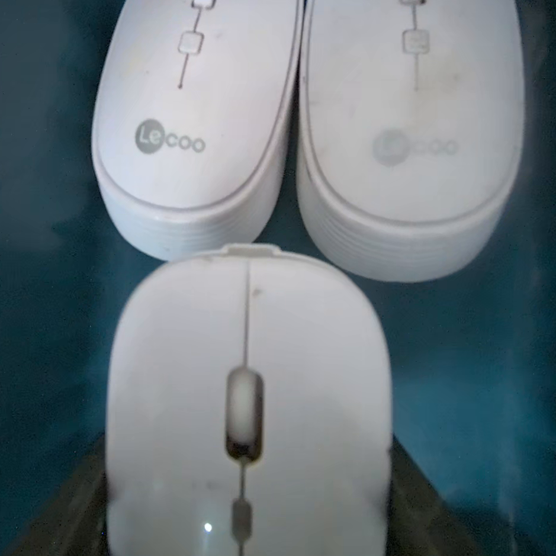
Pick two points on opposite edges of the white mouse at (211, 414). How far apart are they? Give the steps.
True size: about 5.2 cm
Edge pixels: (106, 414), (391, 414)
Size in the image = 391 - 106 = 285 px
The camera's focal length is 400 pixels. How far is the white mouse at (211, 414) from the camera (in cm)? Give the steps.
Distance = focal length * true size / size in the image = 400 * 5.2 / 285 = 7.3 cm
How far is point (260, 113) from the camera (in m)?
0.11
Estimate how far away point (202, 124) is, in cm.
10.9
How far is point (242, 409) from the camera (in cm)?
7.3
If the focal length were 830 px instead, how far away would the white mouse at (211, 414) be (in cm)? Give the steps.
Distance = focal length * true size / size in the image = 830 * 5.2 / 285 = 15.1 cm
